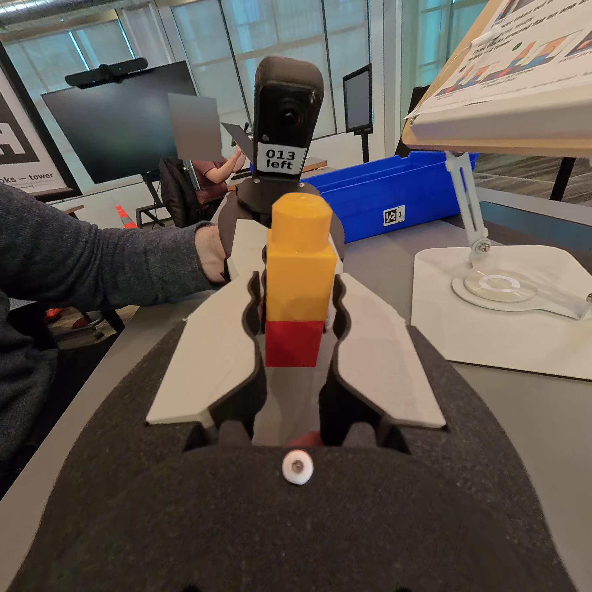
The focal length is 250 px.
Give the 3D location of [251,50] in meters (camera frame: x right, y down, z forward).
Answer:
(-0.691, -3.842, 3.880)

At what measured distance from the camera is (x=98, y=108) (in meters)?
2.93

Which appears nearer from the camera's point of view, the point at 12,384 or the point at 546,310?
the point at 546,310

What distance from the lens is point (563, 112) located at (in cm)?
13.0

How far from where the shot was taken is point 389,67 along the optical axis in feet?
13.40

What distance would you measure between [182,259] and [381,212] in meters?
0.34

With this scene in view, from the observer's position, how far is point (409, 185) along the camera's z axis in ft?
1.40

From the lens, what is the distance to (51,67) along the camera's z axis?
3588 mm

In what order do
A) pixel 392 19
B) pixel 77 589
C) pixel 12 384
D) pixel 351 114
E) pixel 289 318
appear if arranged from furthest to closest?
pixel 392 19
pixel 351 114
pixel 12 384
pixel 289 318
pixel 77 589

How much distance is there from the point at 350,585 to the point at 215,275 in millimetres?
320

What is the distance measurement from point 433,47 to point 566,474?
6082 millimetres

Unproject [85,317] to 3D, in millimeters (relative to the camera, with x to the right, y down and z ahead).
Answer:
(-1620, 165, 1914)

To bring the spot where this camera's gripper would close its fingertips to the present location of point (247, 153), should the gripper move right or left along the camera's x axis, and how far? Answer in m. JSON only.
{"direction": "left", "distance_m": 0.309}

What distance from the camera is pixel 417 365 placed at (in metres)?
0.08

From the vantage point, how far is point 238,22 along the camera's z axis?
3.70 m

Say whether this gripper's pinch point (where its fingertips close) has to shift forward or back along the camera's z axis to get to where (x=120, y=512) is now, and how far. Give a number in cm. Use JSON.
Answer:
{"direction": "back", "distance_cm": 10.0}

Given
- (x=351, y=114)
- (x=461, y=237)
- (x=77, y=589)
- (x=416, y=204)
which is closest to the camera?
(x=77, y=589)

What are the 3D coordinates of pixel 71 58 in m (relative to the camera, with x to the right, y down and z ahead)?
(-3.228, -3.414, 3.569)

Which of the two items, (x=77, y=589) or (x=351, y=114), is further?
(x=351, y=114)

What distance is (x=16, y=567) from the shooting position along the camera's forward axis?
157 millimetres

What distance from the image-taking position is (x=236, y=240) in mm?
177

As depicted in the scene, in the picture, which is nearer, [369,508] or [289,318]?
[369,508]

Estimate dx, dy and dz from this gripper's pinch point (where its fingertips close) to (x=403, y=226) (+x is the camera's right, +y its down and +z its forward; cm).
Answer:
(20.4, -12.3, 33.1)

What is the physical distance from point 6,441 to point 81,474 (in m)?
0.33

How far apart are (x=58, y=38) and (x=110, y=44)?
660 millimetres

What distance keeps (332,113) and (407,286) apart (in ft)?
17.54

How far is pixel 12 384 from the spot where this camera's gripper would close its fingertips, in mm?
352
